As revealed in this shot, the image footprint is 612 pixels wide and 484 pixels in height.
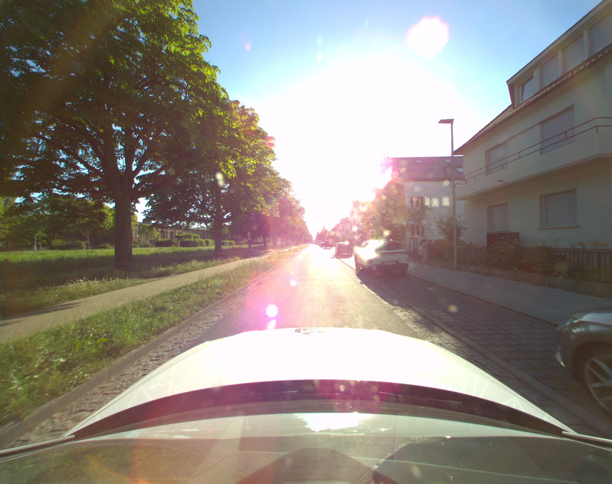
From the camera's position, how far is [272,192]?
2117 centimetres

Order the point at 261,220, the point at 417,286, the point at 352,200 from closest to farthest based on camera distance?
the point at 417,286, the point at 261,220, the point at 352,200

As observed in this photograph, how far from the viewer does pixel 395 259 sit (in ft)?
32.5

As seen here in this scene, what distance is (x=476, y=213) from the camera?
13.6m

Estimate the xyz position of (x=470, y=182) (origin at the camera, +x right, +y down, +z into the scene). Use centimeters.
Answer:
(889, -315, 1267)

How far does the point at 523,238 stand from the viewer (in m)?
10.6

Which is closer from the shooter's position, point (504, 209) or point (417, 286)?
point (417, 286)

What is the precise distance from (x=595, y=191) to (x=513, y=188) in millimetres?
3289

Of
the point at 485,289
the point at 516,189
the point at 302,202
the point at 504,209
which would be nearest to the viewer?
the point at 485,289

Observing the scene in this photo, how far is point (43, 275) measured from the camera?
9.75 meters

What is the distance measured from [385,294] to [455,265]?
602 cm

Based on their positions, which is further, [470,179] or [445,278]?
[470,179]

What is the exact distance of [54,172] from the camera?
7764mm

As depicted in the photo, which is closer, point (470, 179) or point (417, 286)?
point (417, 286)

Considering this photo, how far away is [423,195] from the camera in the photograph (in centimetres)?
2366

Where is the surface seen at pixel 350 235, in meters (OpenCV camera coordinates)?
(10.18, -1.19, 57.75)

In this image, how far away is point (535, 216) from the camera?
10.00 metres

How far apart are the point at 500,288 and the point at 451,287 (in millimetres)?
1301

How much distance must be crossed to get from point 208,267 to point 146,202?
6.11 metres

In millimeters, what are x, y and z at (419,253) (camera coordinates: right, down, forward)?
(8254, 963, 17365)

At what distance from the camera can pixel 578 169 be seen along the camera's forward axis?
8302 mm

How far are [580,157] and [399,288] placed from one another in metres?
7.31

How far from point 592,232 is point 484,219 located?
200 inches
